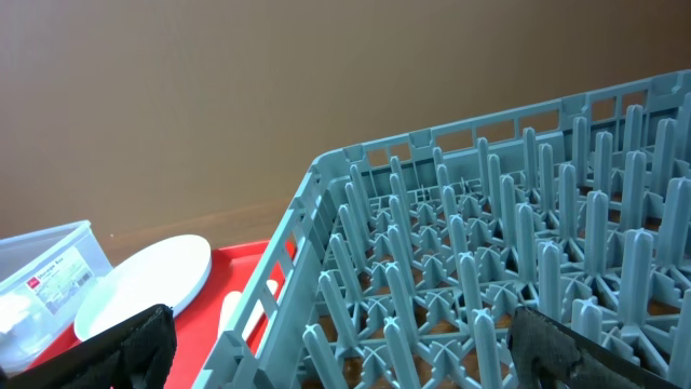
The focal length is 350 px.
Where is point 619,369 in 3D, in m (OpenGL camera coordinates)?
(0.049, -0.031, -0.061)

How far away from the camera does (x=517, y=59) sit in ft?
1.72

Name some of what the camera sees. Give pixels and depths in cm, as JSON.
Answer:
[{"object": "plate", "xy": [146, 283], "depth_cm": 49.0}]

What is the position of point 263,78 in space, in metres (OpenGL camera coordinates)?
(-0.128, 0.188, -0.572)

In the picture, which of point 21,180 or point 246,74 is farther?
point 21,180

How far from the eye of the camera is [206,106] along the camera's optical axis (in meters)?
0.60

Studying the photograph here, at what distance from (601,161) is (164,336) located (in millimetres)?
446

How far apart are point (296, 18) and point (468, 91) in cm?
28.8

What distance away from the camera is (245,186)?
663 mm

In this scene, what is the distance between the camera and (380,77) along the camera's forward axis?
55.5cm

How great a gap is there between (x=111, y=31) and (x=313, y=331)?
60.0cm

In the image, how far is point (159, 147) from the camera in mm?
644

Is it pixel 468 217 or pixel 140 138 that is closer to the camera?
pixel 468 217

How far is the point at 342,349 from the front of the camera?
0.30 m

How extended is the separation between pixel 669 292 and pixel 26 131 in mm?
951

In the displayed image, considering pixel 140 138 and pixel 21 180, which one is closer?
pixel 140 138

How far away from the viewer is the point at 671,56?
19.96 inches

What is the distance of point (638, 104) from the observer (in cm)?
42.0
